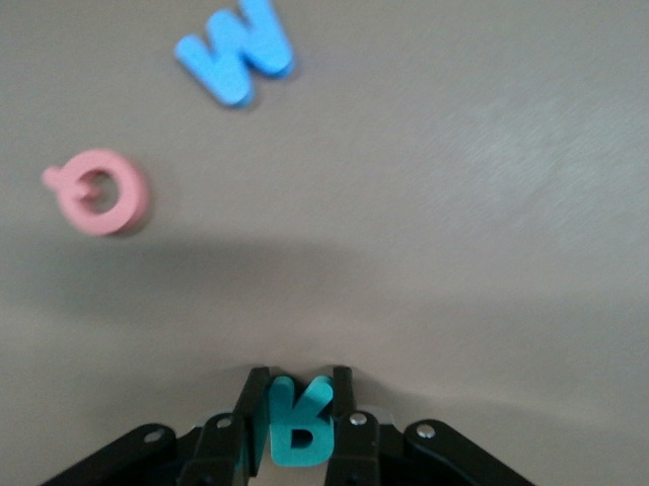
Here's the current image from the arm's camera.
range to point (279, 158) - 15.4 centimetres
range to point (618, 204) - 14.7 centimetres
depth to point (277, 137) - 15.4 centimetres
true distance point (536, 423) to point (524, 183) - 9.5 centimetres
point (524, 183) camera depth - 14.9 centimetres
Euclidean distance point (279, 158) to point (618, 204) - 13.0 centimetres
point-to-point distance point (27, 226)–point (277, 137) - 11.2 centimetres
